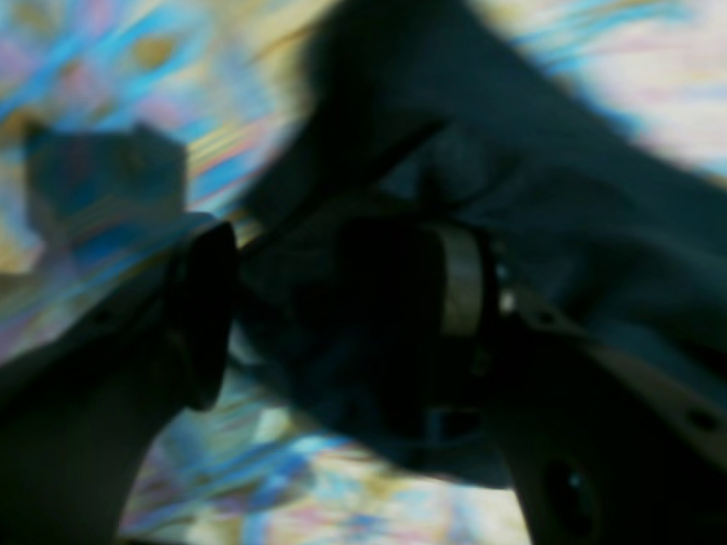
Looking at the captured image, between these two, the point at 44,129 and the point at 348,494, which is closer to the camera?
the point at 44,129

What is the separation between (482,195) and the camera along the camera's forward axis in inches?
5.29

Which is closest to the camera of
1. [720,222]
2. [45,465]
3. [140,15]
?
[45,465]

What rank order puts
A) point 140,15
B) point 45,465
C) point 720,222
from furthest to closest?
point 720,222
point 140,15
point 45,465

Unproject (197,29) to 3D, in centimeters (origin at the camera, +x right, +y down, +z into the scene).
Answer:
(-4.6, -6.7, 11.9)

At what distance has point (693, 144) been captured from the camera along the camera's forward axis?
15.7 centimetres

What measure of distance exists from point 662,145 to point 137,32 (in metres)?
0.166

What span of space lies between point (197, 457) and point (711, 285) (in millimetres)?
182

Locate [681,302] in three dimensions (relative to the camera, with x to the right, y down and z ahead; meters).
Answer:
(0.104, 0.010, 0.152)

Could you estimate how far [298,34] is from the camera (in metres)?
0.125

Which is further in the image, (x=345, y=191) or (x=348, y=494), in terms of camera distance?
(x=348, y=494)

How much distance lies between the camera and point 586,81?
14.5cm

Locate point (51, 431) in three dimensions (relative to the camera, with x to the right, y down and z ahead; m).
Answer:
(-0.043, 0.022, 0.058)

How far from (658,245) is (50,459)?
0.167 metres

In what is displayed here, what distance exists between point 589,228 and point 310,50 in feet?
0.328

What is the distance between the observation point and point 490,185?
13.4 cm

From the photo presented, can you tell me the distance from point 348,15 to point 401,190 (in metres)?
0.052

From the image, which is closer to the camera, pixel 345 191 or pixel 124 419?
pixel 124 419

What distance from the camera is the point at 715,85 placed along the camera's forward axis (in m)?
0.154

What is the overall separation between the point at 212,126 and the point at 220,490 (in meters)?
0.125

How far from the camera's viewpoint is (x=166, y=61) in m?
0.120

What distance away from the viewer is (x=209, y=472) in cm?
15.3

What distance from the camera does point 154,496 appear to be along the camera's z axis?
15.1 centimetres
